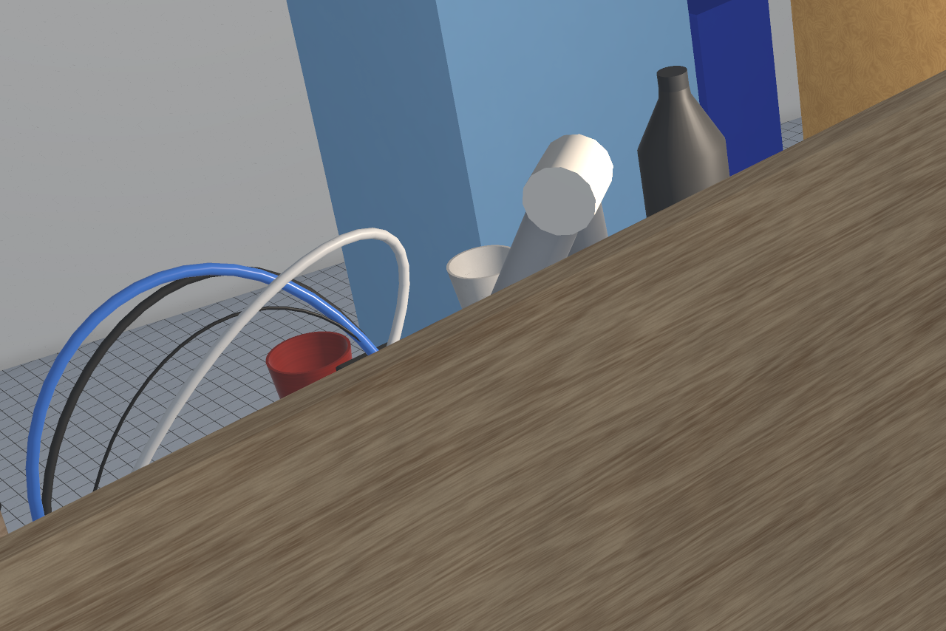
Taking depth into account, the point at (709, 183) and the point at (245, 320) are 0.49 m apart.
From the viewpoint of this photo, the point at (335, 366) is 1.79 m away.
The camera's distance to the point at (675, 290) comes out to 1.04 m.
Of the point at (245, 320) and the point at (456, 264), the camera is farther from the point at (456, 264).
